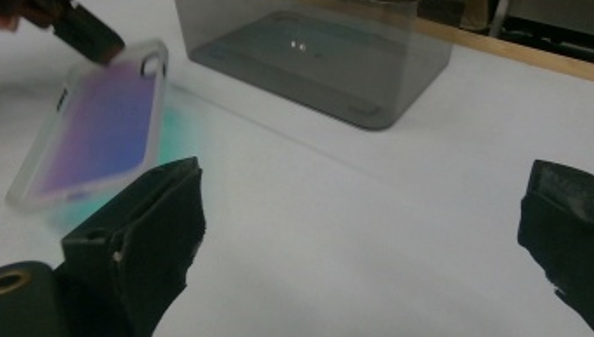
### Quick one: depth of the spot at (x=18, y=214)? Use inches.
about 9.2 inches

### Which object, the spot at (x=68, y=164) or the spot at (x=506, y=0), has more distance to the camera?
the spot at (x=506, y=0)

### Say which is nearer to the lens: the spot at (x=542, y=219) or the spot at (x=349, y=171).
the spot at (x=542, y=219)

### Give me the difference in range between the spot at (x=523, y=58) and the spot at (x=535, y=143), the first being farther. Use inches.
about 5.9 inches

